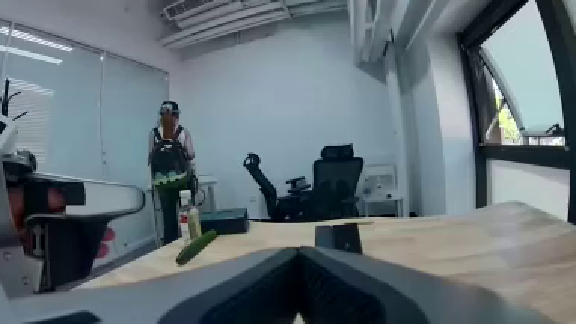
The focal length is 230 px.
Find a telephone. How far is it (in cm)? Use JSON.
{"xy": [338, 238], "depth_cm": 53.5}
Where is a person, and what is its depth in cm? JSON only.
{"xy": [171, 154], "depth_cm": 176.0}
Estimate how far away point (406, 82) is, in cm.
227.8
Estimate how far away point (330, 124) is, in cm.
269.7
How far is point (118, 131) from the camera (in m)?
2.24
